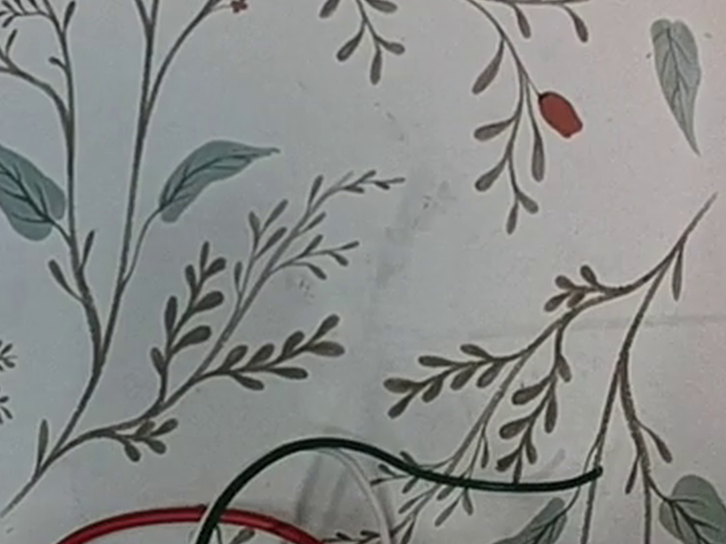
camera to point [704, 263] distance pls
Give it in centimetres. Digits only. 14.1
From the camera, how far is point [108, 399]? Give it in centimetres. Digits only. 14.1
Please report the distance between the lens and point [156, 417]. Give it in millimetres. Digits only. 141
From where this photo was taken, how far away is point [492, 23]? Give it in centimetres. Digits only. 14.7
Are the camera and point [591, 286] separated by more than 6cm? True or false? True
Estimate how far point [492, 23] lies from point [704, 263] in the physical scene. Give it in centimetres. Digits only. 7.1
